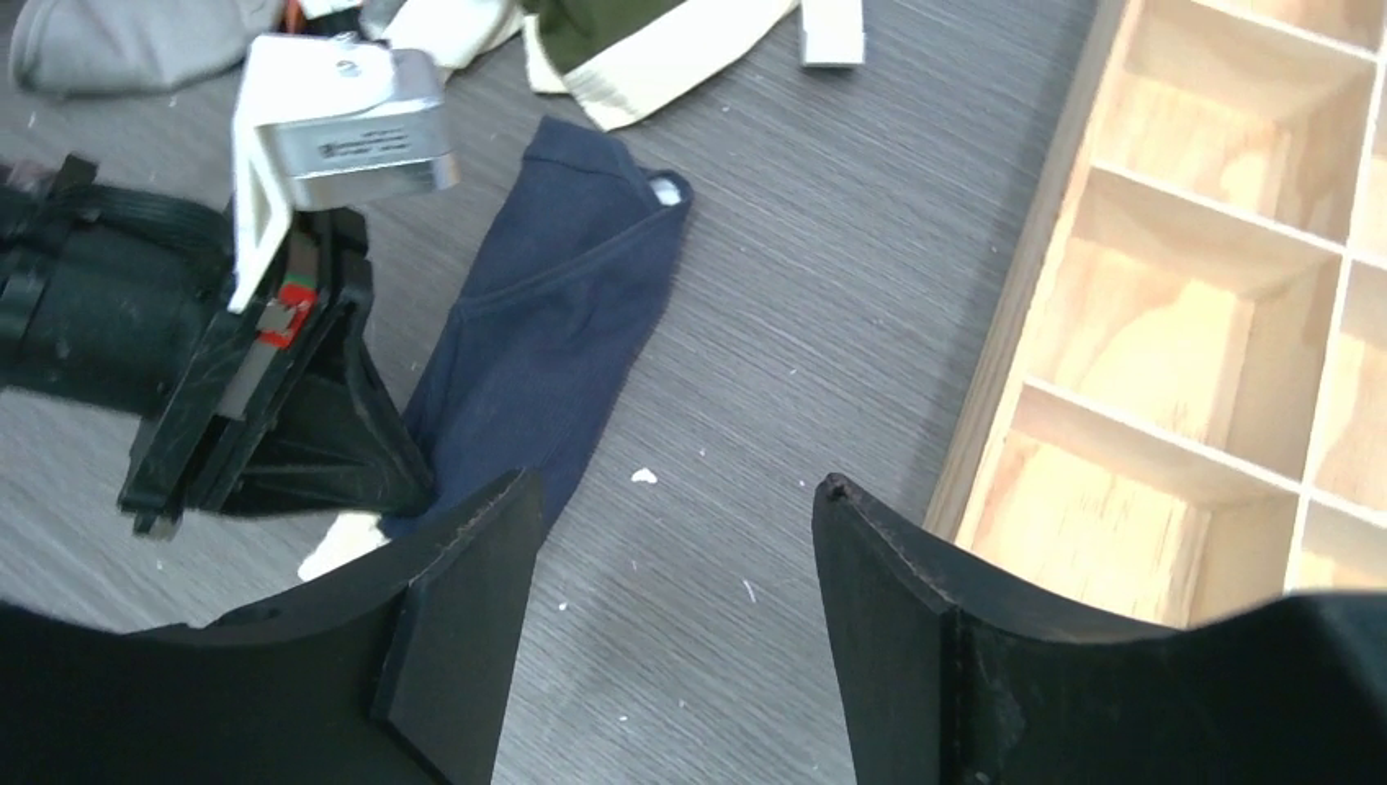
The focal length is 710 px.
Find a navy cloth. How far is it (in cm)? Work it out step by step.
Position in the image: (556, 314)
Opposite edges: (450, 313), (619, 393)
Span in pixels = √((619 − 450)² + (393 − 313)²) = 187 px
Real span ≈ 8.0 cm
Depth = focal length × real span / span in pixels = 710 × 8.0 / 187 = 30.4 cm
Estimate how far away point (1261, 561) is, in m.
0.264
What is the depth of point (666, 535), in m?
0.298
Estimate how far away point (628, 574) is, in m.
0.292
